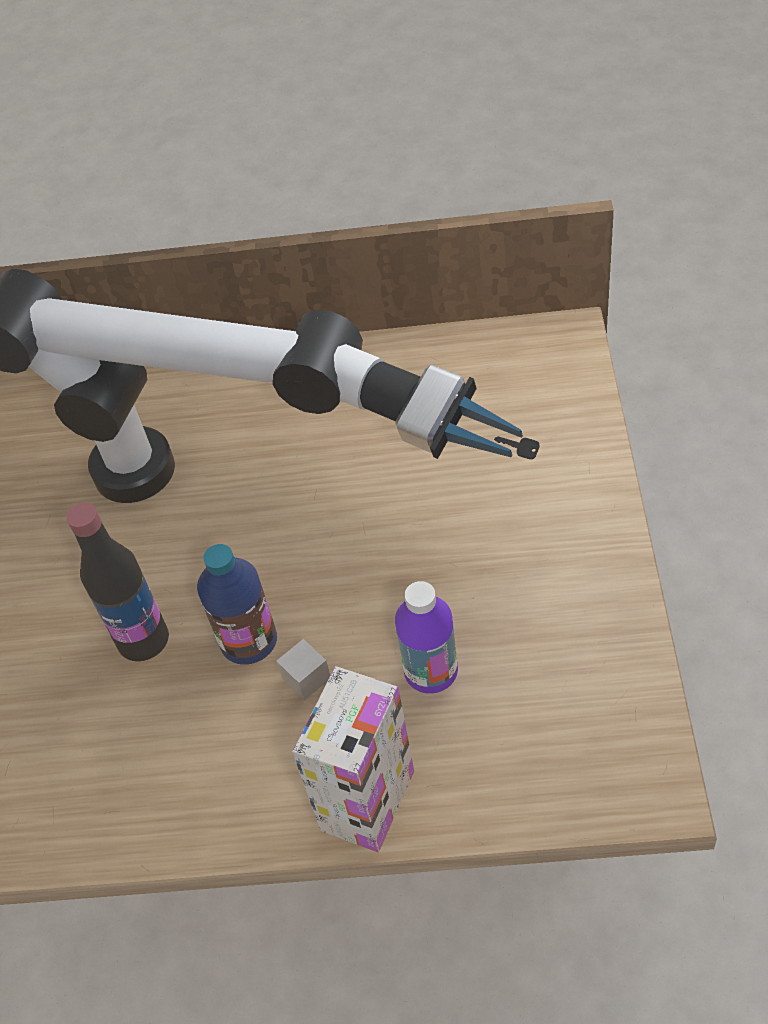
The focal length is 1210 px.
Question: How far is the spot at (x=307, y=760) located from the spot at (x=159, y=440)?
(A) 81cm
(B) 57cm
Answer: B

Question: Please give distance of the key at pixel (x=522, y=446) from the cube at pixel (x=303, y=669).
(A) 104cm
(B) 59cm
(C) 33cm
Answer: C

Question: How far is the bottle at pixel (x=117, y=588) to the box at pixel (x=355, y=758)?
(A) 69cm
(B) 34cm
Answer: B

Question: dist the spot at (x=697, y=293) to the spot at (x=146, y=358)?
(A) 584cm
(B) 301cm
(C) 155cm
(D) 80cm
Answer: C

